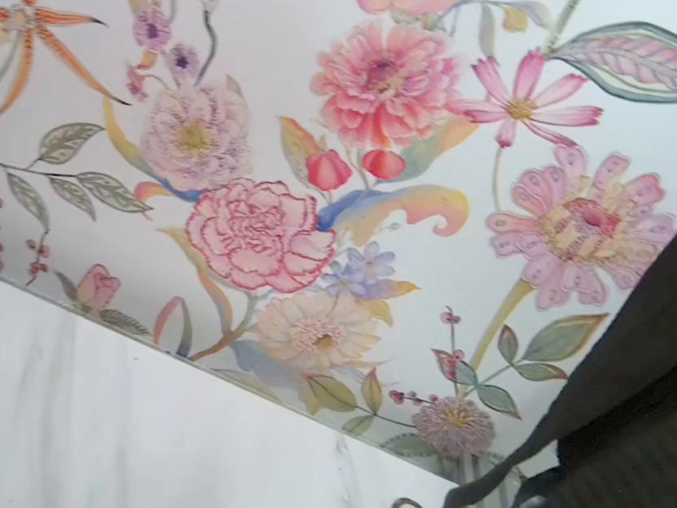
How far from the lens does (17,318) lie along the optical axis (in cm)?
55.0

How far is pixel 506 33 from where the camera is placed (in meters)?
0.486

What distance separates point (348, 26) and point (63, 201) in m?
0.361

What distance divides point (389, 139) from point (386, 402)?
29.9 cm

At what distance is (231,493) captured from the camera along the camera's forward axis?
19.89 inches

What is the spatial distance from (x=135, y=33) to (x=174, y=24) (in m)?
0.040

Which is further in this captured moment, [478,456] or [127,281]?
[478,456]

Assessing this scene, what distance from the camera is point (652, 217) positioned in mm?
548

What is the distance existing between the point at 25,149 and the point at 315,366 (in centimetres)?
40.8

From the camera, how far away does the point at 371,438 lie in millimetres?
701

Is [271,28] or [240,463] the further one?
[240,463]

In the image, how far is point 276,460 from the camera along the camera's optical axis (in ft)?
1.829

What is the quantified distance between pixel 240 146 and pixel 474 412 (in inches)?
15.17

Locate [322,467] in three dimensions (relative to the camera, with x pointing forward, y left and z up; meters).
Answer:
(0.579, 0.020, -0.210)

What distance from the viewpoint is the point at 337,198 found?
562 mm

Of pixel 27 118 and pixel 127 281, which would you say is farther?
pixel 127 281

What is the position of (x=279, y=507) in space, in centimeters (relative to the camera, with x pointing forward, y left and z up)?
(51.8, 5.9, -22.7)

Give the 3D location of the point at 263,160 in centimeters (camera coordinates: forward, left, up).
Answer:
(55.1, 7.9, 8.8)

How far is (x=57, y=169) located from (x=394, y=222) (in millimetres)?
371

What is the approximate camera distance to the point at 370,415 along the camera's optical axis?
26.93 inches

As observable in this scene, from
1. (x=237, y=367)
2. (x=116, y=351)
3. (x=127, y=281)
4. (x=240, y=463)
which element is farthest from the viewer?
(x=237, y=367)

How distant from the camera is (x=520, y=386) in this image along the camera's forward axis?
2.105ft

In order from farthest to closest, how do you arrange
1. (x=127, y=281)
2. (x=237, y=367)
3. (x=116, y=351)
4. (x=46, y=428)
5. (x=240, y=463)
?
(x=237, y=367) → (x=127, y=281) → (x=116, y=351) → (x=240, y=463) → (x=46, y=428)
